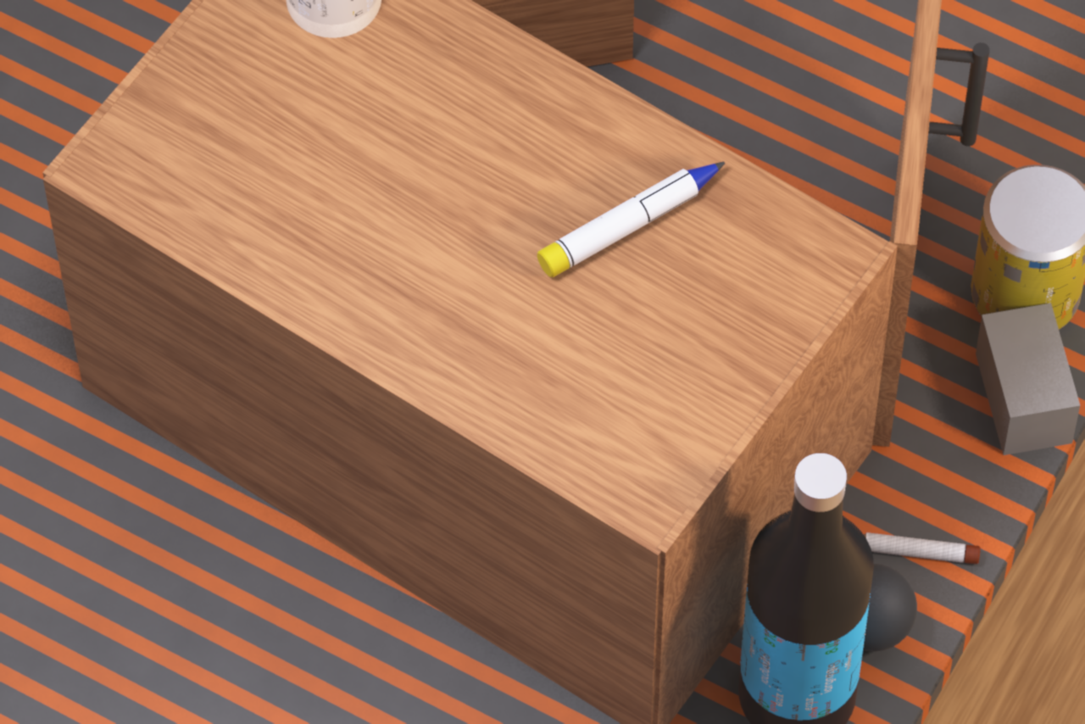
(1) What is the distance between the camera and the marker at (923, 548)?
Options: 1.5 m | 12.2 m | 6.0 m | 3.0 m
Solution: 3.0 m
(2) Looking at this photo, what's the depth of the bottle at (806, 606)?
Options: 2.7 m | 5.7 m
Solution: 2.7 m
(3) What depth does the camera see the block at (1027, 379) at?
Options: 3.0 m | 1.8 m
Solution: 3.0 m
